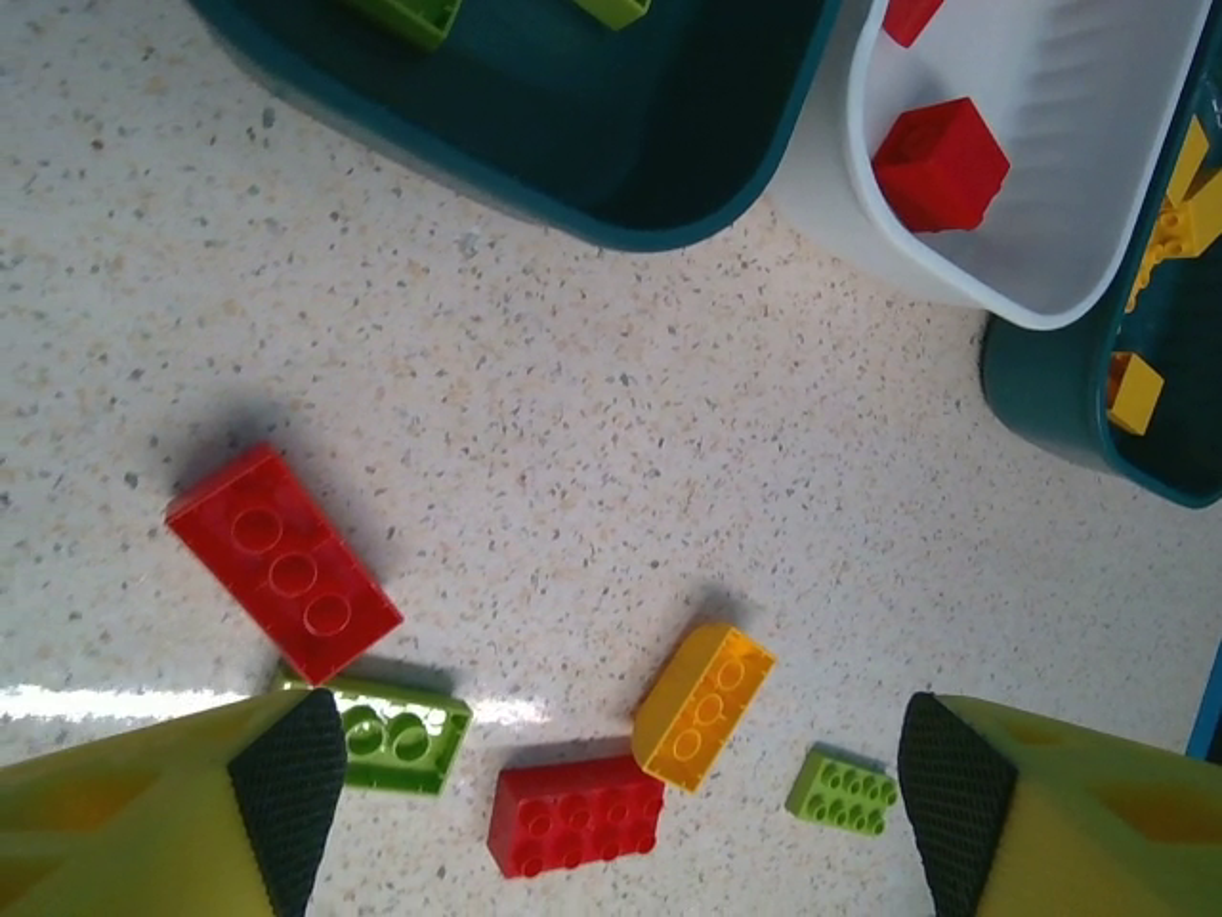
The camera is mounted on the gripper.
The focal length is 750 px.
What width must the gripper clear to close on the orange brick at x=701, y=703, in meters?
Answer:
The orange brick at x=701, y=703: about 0.038 meters.
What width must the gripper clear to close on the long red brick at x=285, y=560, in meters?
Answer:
The long red brick at x=285, y=560: about 0.031 meters.
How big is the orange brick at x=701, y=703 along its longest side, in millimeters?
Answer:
Looks like 65 millimeters.
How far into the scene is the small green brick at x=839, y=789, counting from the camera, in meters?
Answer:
Depth: 0.359 meters.
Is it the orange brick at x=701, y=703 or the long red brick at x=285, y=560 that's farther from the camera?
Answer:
My answer is the orange brick.
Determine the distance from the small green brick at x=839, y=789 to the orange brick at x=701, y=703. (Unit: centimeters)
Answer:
Looks like 12.2 centimeters.
